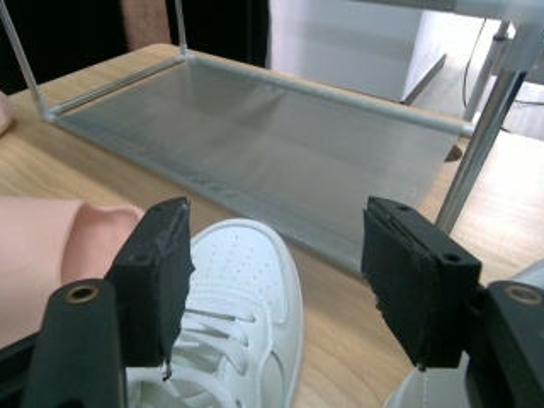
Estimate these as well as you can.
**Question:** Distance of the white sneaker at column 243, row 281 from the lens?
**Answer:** About 0.20 metres.

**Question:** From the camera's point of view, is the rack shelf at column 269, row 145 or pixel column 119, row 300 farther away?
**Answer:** The rack shelf at column 269, row 145.

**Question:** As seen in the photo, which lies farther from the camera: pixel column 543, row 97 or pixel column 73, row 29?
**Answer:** Pixel column 543, row 97.

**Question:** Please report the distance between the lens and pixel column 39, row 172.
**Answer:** About 0.37 metres.

